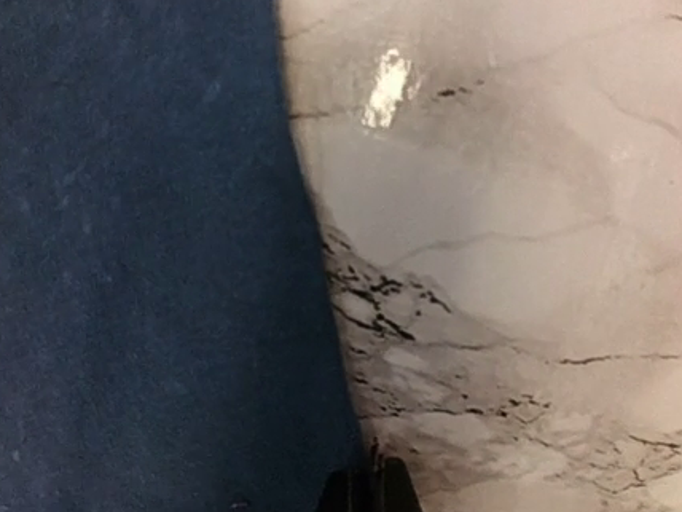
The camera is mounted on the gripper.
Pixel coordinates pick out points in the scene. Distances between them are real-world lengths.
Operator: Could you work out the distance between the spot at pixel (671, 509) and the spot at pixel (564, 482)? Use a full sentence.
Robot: The spot at pixel (564, 482) lies at a distance from the spot at pixel (671, 509) of about 3.0 cm.
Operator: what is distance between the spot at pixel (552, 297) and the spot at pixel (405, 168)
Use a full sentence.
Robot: Taking depth into account, the spot at pixel (552, 297) and the spot at pixel (405, 168) are 3.5 cm apart.
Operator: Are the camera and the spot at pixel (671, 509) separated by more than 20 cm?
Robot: no
